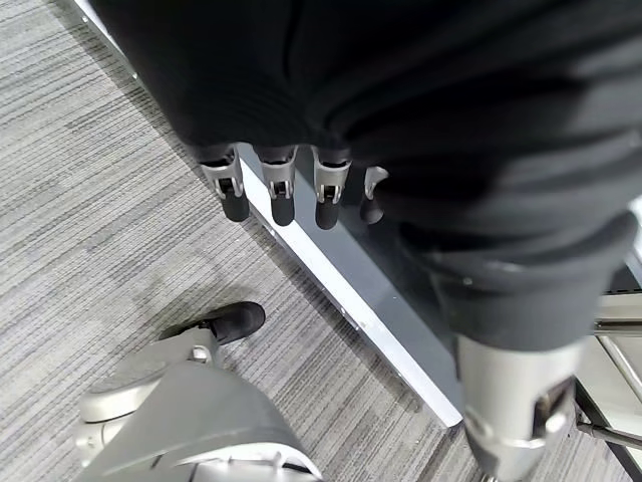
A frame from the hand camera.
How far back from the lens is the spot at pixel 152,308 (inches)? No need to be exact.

22 in

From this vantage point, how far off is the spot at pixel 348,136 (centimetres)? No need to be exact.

6 cm

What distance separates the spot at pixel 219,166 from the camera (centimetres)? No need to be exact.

13 cm

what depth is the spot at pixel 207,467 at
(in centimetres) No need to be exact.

16 cm

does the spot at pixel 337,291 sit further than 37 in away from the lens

no

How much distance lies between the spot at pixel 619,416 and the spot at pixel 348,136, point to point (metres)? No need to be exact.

1.17 m

